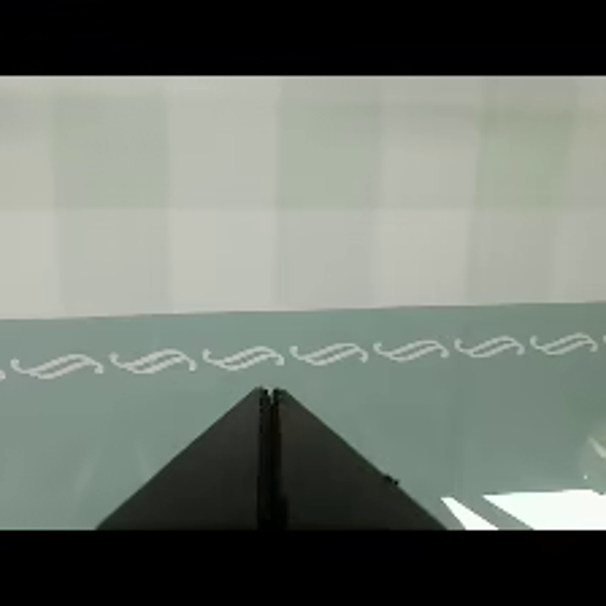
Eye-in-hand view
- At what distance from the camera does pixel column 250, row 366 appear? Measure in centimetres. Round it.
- Close to 26 cm.
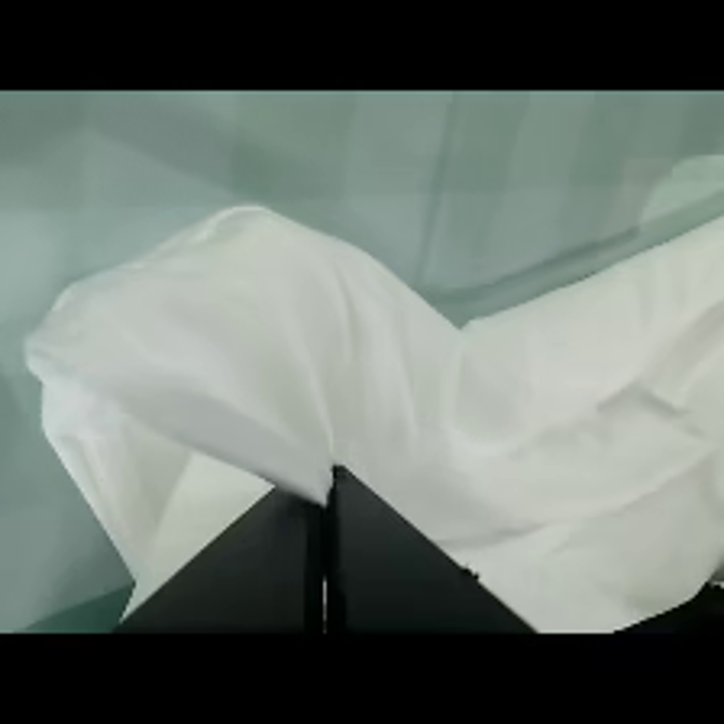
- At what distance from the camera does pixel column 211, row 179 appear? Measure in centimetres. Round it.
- Close to 20 cm.
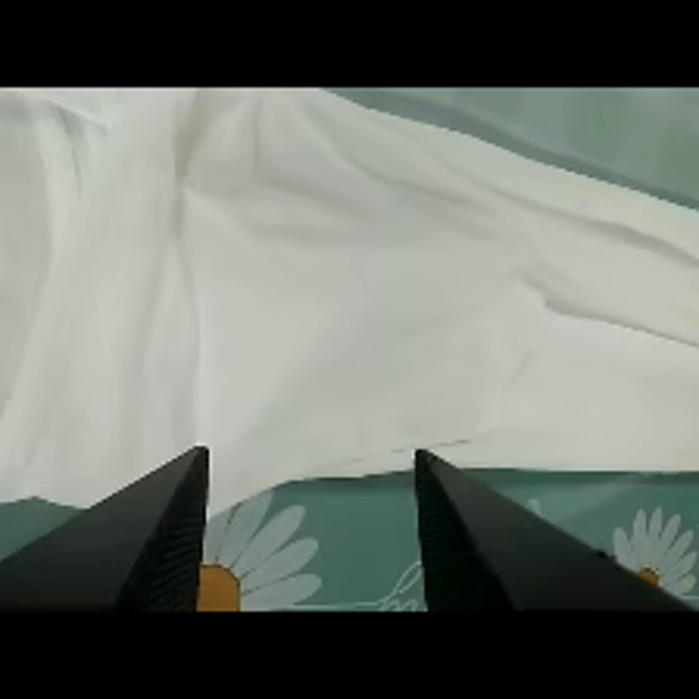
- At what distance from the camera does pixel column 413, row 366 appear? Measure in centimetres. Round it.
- Close to 37 cm.
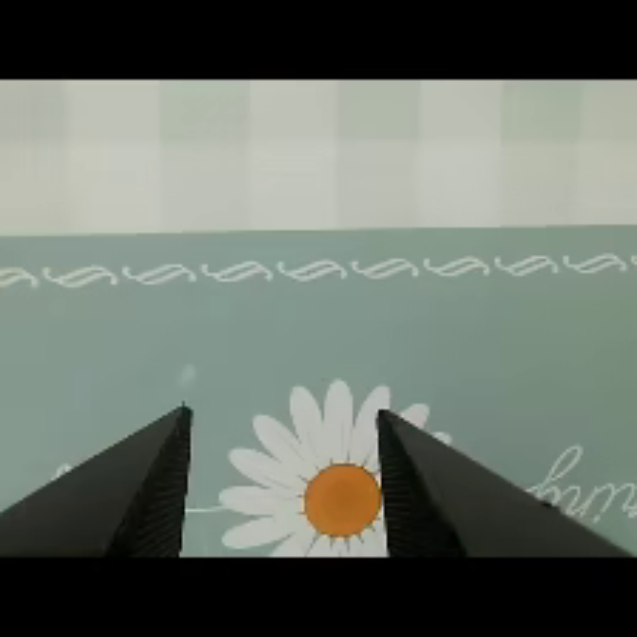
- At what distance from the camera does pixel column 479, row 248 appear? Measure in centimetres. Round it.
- Close to 33 cm.
